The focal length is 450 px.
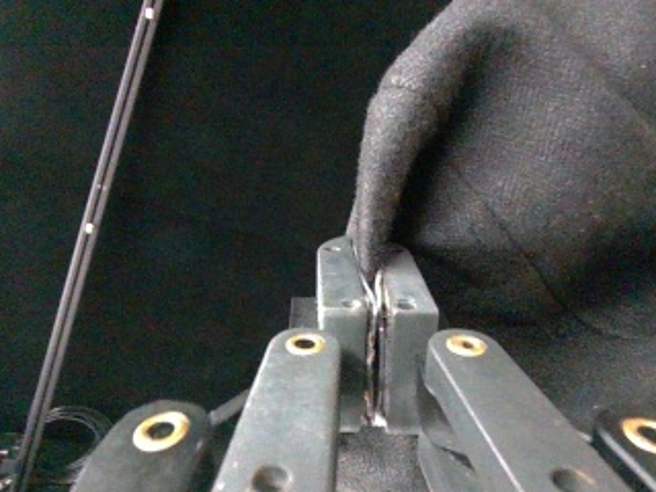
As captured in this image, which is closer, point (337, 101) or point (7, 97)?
point (7, 97)

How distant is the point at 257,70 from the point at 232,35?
9.9 centimetres

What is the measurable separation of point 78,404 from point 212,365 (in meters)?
0.373

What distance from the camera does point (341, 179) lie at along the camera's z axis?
1296mm

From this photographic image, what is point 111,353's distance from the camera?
1.215m

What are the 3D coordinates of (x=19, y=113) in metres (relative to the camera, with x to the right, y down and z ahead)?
(-0.692, -0.297, 0.980)

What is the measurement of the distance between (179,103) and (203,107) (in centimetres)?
6.0

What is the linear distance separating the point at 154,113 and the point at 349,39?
1.783 feet

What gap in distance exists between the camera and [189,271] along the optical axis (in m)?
1.222

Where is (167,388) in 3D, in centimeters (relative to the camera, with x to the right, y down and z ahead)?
(-47.4, 42.0, 130.2)

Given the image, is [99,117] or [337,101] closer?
[99,117]

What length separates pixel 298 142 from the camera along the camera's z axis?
4.017 ft

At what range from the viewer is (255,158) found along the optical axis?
3.923 ft

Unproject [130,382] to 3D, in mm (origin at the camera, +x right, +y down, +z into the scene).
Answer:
(-565, 389, 1259)

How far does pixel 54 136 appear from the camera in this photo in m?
1.013

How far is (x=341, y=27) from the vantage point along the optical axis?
1.174 m

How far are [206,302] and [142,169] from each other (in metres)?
0.405

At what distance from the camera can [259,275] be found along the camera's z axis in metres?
1.297

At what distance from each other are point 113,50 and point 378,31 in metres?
0.671

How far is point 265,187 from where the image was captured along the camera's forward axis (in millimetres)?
1228

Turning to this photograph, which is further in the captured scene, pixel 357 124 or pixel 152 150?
pixel 357 124
